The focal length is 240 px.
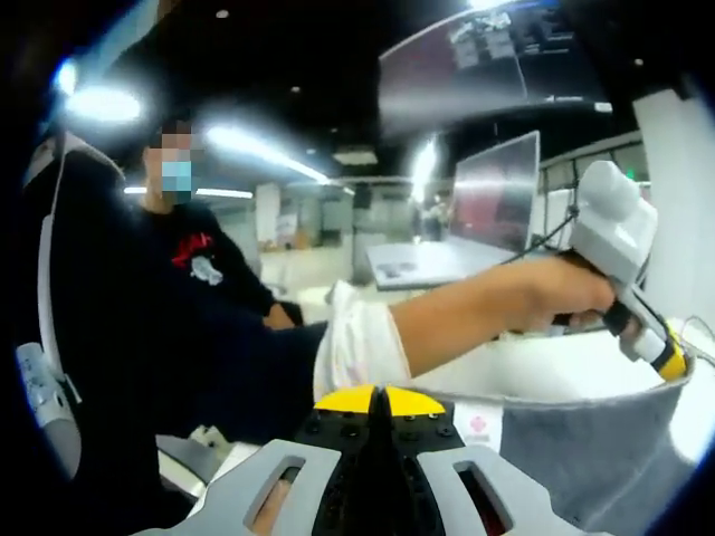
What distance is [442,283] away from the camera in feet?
1.107

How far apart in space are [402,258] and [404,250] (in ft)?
0.291

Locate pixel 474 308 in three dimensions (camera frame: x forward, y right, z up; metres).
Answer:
(0.170, 0.079, -0.024)

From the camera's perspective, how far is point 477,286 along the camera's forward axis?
17.4 cm

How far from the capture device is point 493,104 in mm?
337

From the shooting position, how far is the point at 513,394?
0.238 meters

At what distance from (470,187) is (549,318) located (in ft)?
1.567

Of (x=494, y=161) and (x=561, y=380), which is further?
(x=494, y=161)

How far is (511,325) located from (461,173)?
1.818ft

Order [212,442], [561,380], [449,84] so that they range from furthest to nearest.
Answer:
1. [449,84]
2. [561,380]
3. [212,442]

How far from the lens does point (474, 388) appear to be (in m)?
0.264

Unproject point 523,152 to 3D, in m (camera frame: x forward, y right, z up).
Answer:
(0.326, 0.280, 0.233)

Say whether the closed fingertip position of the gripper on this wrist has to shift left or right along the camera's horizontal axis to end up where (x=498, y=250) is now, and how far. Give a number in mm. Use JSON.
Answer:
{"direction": "right", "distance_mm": 231}

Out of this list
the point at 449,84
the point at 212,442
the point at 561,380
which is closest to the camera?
the point at 212,442

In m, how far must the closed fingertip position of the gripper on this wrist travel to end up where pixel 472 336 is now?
0.078

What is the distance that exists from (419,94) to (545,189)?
513.4 cm

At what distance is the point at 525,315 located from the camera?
16.0 cm

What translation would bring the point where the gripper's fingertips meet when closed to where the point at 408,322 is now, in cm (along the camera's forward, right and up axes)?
(4.4, 1.6, 2.3)

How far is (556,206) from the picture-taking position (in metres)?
3.526

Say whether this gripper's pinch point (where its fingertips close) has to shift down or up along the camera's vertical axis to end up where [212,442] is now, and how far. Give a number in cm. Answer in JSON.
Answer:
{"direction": "down", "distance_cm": 10.8}

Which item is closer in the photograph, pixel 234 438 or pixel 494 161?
pixel 234 438

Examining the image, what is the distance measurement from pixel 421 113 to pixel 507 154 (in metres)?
0.253

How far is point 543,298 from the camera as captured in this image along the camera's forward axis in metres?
0.147

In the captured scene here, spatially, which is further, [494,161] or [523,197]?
[494,161]

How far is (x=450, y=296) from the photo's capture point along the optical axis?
0.177 metres

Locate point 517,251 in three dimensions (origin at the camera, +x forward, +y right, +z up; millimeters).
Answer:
(354, 253, 46)

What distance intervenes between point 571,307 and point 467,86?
500mm
